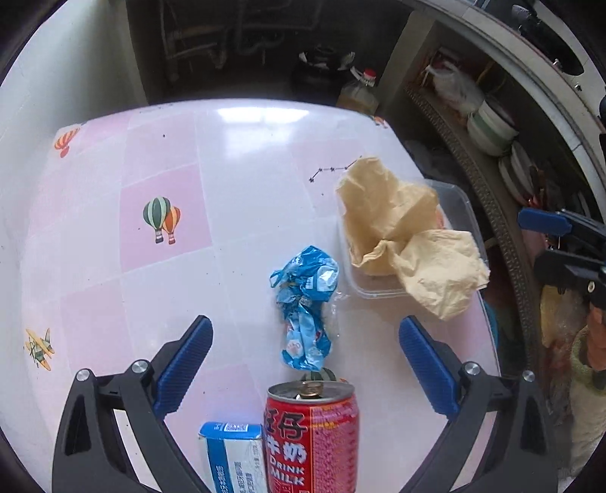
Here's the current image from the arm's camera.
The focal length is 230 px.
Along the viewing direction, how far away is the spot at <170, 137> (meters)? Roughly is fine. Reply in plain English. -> It's roughly 0.23 m from the lens.
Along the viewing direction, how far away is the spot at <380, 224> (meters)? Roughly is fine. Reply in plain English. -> It's roughly 0.18 m from the lens.
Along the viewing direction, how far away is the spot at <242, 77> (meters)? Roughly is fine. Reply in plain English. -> It's roughly 0.96 m from the lens.
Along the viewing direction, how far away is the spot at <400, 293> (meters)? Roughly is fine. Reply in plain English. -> It's roughly 0.21 m from the lens.
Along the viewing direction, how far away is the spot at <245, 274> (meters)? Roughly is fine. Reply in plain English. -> It's roughly 0.20 m from the lens.
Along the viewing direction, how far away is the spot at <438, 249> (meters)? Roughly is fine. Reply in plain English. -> It's roughly 0.19 m from the lens.
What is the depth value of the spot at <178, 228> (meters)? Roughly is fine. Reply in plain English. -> Looks like 0.20 m.
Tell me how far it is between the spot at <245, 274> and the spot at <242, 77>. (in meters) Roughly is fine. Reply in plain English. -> The distance is about 1.27 m.
